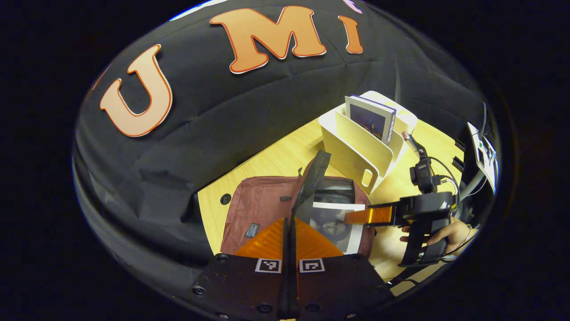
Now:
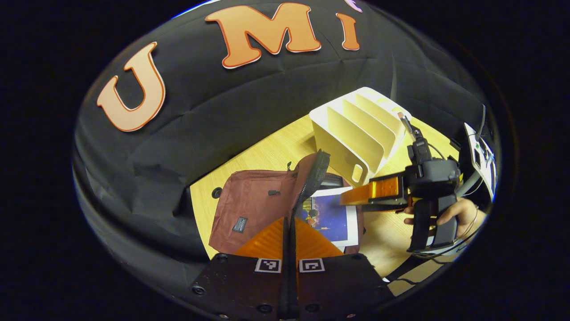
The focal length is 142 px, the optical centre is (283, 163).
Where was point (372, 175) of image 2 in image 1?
[381, 180]
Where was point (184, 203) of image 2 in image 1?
[192, 209]
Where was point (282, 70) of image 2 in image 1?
[290, 75]
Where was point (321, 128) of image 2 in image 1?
[330, 133]
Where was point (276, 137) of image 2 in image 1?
[284, 142]
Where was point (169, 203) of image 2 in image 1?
[176, 208]
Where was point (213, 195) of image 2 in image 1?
[222, 201]
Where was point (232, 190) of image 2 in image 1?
[243, 197]
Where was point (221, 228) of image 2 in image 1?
[232, 235]
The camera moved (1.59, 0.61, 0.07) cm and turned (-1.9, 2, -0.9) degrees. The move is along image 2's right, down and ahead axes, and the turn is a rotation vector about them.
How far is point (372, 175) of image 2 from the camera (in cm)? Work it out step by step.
Match in image 1: (381, 180)
Lens distortion: too large to triangulate
Depth by eye ≈ 40.7 cm
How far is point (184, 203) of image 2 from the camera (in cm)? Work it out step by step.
Match in image 1: (192, 209)
Lens distortion: too large to triangulate
Depth by eye ≈ 53.6 cm
